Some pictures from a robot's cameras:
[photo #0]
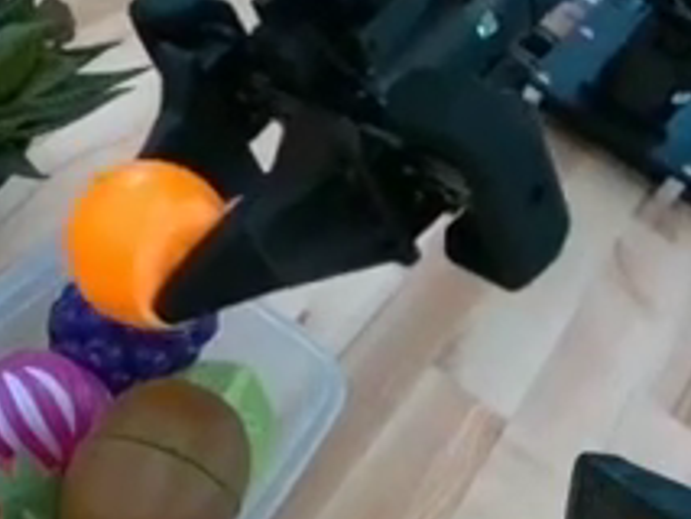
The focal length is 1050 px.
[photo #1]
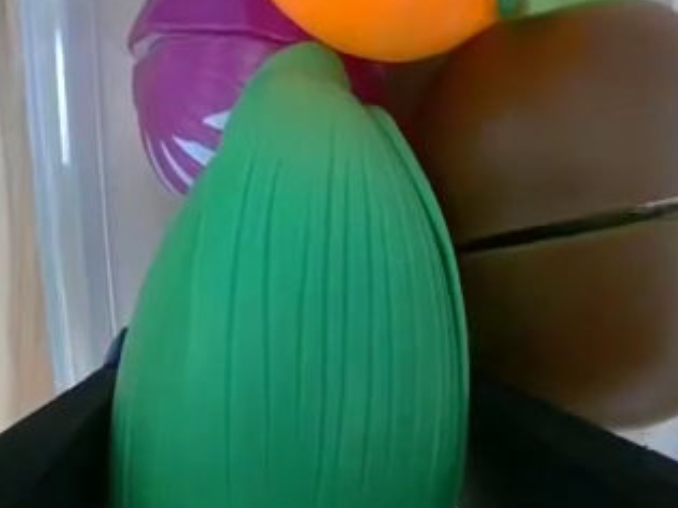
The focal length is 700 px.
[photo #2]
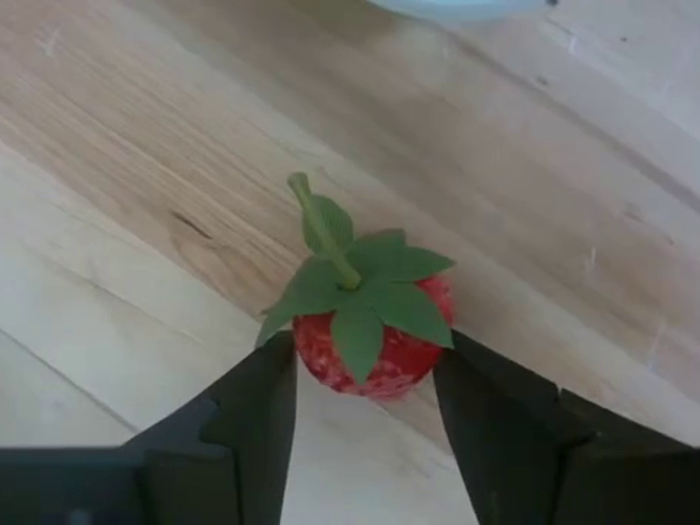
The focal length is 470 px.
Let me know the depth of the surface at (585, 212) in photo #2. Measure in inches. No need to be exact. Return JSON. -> {"estimate_in": 4}
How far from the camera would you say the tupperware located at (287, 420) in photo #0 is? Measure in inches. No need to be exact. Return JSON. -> {"estimate_in": 16}
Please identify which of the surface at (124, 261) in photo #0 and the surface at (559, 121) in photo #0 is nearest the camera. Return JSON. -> {"estimate": "surface at (124, 261) in photo #0"}
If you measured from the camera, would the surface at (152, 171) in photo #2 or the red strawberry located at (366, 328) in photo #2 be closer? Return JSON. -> {"estimate": "red strawberry located at (366, 328) in photo #2"}
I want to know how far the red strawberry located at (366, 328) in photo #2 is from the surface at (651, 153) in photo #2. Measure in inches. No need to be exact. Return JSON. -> {"estimate_in": 3}
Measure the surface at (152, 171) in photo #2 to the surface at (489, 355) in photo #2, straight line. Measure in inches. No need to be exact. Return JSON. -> {"estimate_in": 3}
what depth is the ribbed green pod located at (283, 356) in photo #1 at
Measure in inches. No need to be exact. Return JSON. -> {"estimate_in": 3}
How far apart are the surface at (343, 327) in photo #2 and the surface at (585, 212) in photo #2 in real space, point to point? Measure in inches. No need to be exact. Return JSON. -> {"estimate_in": 2}
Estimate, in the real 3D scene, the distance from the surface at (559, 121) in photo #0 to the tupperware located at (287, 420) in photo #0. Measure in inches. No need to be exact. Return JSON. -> {"estimate_in": 16}
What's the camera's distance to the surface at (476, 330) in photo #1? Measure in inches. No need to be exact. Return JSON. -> {"estimate_in": 4}
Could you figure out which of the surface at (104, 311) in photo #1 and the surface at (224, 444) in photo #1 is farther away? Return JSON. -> {"estimate": "surface at (104, 311) in photo #1"}
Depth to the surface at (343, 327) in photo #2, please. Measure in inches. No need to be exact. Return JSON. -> {"estimate_in": 3}
